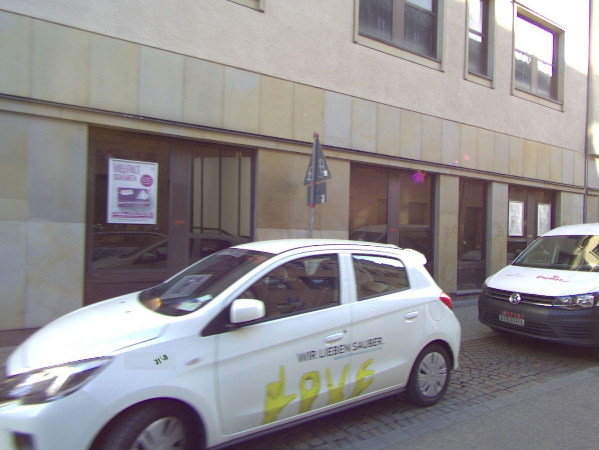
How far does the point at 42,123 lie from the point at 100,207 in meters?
1.20

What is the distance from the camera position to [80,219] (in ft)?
16.7

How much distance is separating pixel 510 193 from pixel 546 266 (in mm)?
4792

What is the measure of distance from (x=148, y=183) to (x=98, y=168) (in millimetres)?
1200

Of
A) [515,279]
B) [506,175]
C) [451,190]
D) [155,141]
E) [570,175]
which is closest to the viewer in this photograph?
[515,279]

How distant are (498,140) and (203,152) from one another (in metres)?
7.20

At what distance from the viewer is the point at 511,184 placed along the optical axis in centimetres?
947

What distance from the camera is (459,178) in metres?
8.48

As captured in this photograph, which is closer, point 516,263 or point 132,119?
point 132,119

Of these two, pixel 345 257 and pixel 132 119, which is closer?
pixel 345 257

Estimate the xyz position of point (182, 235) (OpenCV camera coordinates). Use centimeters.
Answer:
(-178, 16, 566)

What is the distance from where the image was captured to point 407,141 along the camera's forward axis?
7.62 metres

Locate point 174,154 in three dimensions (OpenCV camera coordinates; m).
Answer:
(-1.88, -1.01, 5.60)

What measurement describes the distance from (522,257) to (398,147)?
119 inches

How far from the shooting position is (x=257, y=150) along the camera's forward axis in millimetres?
6086

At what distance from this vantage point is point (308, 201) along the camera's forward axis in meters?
6.06

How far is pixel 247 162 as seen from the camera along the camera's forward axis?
241 inches

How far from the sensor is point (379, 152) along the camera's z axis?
23.7 feet

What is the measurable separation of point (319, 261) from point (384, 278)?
2.94 ft

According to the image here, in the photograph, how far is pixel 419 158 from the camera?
7.79m

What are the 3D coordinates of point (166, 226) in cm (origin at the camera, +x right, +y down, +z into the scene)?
(-199, 2, 558)

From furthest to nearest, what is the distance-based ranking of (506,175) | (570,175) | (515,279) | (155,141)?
1. (570,175)
2. (506,175)
3. (155,141)
4. (515,279)

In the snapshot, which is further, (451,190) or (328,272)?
(451,190)
